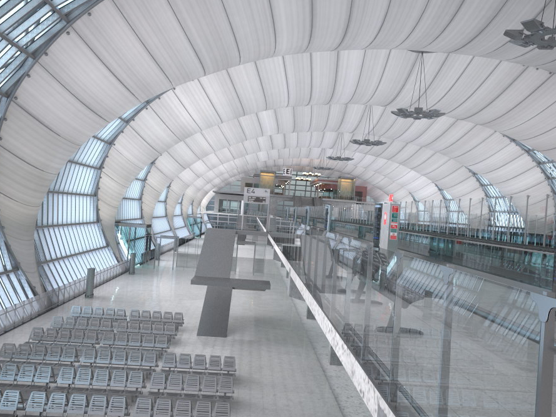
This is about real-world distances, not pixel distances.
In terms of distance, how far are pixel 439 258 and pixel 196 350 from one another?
1208 cm

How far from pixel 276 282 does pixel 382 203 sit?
30247 millimetres

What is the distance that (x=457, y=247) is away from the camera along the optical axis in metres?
15.4

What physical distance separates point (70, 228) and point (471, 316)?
134ft

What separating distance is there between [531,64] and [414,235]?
877 inches

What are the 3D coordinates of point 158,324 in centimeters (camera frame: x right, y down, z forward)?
(-538, 519, 2506)

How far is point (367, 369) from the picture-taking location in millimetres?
4568

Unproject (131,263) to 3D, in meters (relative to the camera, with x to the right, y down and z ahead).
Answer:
(-12.36, 4.63, 47.13)

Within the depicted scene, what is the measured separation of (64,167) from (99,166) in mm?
7543

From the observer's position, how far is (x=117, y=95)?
96.3 feet

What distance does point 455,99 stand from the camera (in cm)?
4766

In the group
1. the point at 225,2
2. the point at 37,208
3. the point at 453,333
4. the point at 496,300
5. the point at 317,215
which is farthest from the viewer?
the point at 317,215

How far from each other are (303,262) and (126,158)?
38.6 meters

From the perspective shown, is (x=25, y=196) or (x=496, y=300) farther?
(x=25, y=196)

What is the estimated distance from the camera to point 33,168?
1148 inches

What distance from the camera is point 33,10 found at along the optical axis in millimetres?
22378

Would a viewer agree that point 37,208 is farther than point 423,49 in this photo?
No

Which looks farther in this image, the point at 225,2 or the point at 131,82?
the point at 131,82

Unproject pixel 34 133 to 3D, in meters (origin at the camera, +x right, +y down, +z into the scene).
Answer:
(-12.23, -3.79, 27.91)

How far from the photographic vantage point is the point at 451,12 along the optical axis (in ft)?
94.3

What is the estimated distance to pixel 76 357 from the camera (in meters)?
20.4

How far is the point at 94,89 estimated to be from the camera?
92.0 ft

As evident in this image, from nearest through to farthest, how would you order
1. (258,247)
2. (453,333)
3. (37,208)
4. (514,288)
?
(514,288) < (453,333) < (37,208) < (258,247)
